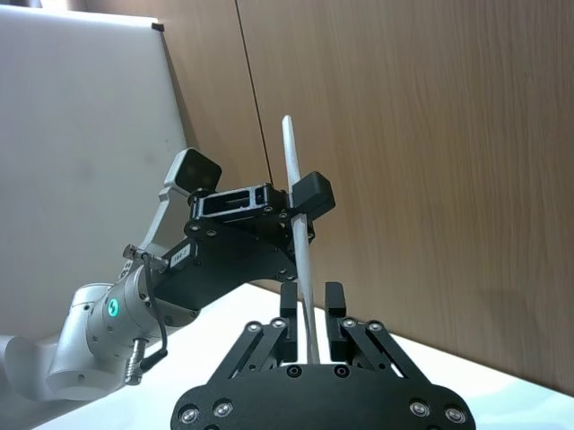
Which is farther from the spot the photo was taken from, the spot at pixel (417, 344) or the spot at pixel (48, 245)? The spot at pixel (48, 245)
Depth estimate for the spot at pixel (252, 408), please. 10.2 centimetres
Estimate depth: the spot at pixel (475, 46). 34.6 centimetres
Compute the depth of the spot at pixel (205, 367) in camera coordinates. 55.5 centimetres
Q: distance between the spot at pixel (417, 344) and the spot at pixel (181, 55)? 77.1 centimetres
the spot at pixel (553, 199) further than 50 centimetres from cam
Reply YES or NO. NO
